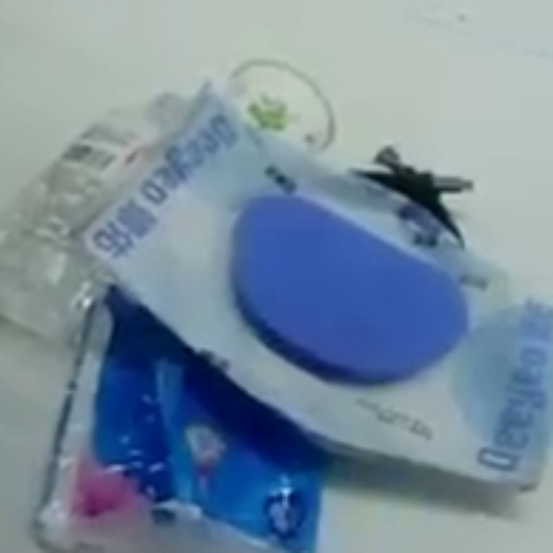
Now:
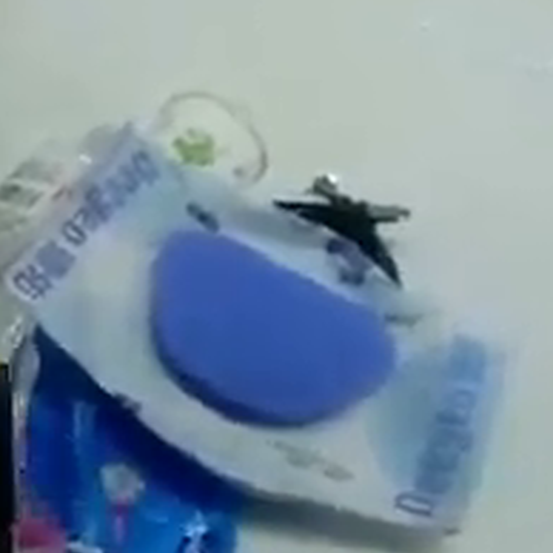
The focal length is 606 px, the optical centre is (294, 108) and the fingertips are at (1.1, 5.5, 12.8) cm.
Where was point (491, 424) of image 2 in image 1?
out of view
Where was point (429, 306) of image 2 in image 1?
[496, 270]
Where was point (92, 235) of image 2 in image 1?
[173, 194]
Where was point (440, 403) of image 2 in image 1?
[514, 361]
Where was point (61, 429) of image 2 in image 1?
[140, 389]
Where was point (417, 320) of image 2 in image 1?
[488, 283]
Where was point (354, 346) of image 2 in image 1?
[430, 307]
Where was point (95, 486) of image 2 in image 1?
[182, 445]
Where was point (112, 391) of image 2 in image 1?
[199, 349]
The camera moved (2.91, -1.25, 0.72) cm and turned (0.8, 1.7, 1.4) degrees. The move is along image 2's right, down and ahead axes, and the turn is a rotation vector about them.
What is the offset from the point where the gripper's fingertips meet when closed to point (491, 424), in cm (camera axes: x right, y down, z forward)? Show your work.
Match in image 1: out of view, so can't triangulate
Depth by eye ≈ 23.5 cm
Right of the camera ≈ 8.9 cm
Down from the camera ≈ 14.2 cm
From the fingertips = (right, down, depth) - fingertips = (8.9, 14.2, 23.5) - (1.1, 5.5, 12.8) = (7.8, 8.7, 10.7) cm
Would the fingertips close on that exact spot? no
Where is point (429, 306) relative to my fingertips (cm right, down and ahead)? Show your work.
Match in image 1: (496, 270)
Lens distortion: too large to triangulate
Depth by eye ≈ 26.5 cm
Right of the camera ≈ 6.2 cm
Down from the camera ≈ 9.2 cm
From the fingertips = (right, down, depth) - fingertips = (6.2, 9.2, 26.5) - (1.1, 5.5, 12.8) = (5.1, 3.7, 13.7) cm
Would the fingertips close on that exact spot? no
